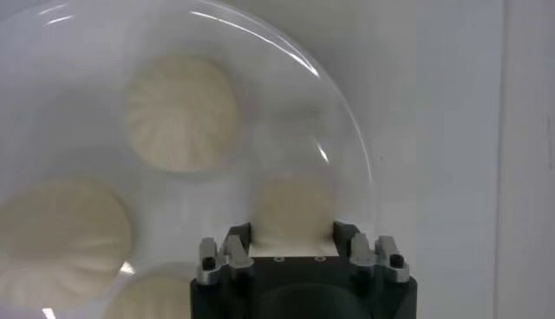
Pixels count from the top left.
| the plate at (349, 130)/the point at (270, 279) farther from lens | the plate at (349, 130) |
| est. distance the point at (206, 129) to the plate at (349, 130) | 11.0 cm |
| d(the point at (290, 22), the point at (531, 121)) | 26.2 cm |
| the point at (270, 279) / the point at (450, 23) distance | 28.9 cm |
